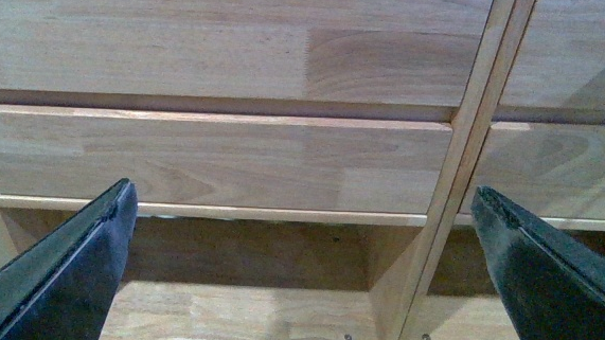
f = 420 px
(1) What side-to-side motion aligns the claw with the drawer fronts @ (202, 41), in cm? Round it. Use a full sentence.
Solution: Lining my fingers up with the drawer fronts @ (202, 41) takes a sideways move of 7 cm left.
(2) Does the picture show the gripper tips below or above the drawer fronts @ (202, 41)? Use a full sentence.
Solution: In the picture, the gripper tips are below the drawer fronts @ (202, 41).
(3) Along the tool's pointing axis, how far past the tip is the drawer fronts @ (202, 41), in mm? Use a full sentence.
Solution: The gripper's remaining advance to be level with the drawer fronts @ (202, 41) is 311 mm.
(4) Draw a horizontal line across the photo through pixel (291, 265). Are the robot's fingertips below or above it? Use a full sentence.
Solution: The robot's fingertips appear above pixel (291, 265) in the photo.
